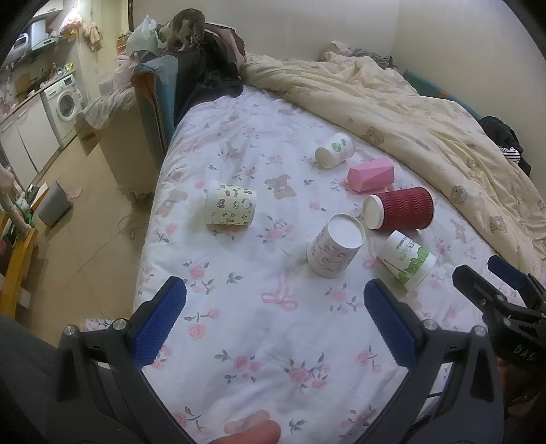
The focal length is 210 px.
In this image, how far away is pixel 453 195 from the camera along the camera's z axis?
0.38m

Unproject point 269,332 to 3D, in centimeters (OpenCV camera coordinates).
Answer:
(-0.7, 13.3, 22.3)

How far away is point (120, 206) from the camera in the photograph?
0.93 m

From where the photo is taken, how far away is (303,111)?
64.3 centimetres

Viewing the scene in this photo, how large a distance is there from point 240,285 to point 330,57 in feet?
4.59

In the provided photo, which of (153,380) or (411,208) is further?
(411,208)

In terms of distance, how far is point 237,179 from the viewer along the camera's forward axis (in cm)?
38.9

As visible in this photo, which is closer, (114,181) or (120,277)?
(120,277)

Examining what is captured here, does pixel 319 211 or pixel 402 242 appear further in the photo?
pixel 319 211

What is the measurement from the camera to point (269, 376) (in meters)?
0.19

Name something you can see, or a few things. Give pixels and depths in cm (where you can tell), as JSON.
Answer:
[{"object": "cat", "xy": [186, 29]}, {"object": "cream patterned cup", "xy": [230, 206], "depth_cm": 28.2}, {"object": "green logo", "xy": [336, 148], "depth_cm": 41.9}, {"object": "washing machine", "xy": [65, 99]}, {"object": "grey bin", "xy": [55, 204]}, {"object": "pink cup", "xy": [370, 175], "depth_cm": 38.3}]

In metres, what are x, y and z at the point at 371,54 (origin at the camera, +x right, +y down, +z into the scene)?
(0.746, -1.270, 1.114)

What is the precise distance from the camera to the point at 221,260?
0.28m

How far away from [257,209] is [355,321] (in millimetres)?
229

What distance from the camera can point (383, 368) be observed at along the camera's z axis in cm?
18.8

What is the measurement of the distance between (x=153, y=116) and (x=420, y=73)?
172.2 cm

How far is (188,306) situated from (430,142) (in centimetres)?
71.9

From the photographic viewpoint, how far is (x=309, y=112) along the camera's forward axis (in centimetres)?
64.2
